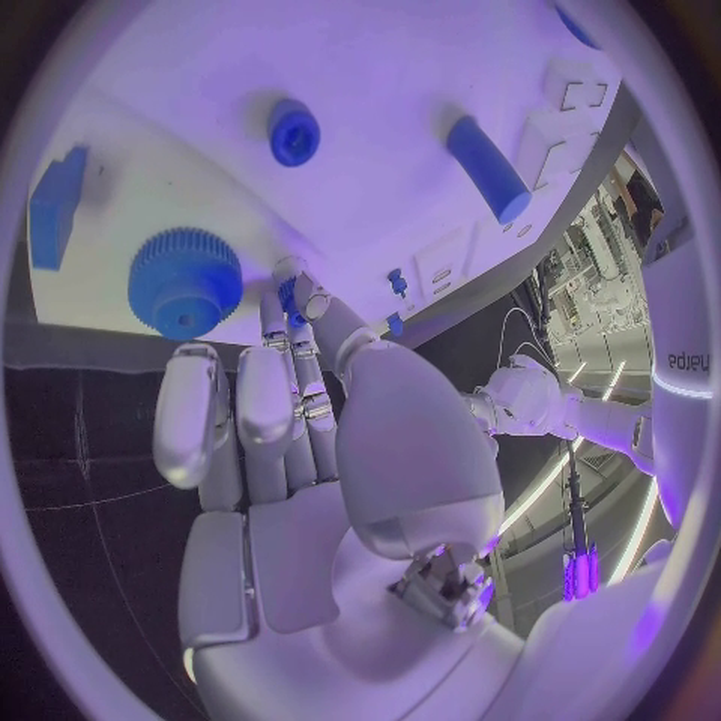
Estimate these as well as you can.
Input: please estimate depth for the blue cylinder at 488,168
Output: Depth: 5.4 cm.
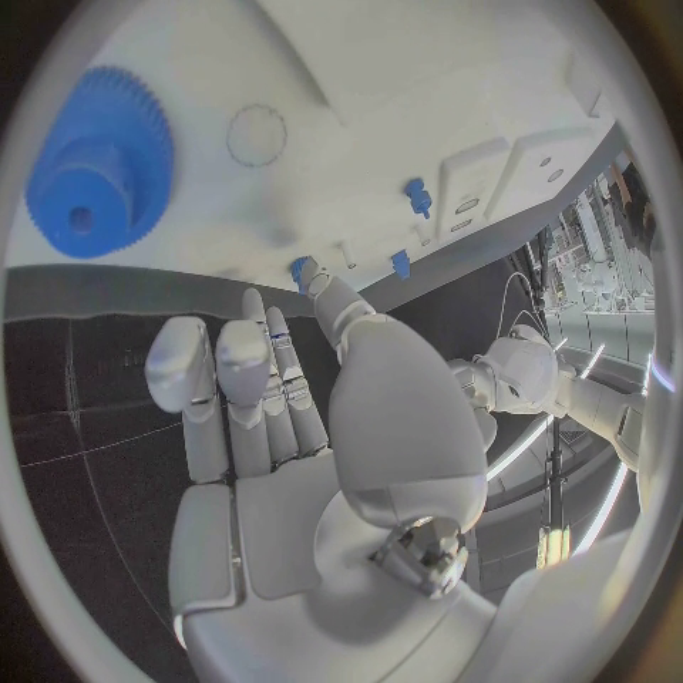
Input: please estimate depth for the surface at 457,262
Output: Depth: 35.7 cm.
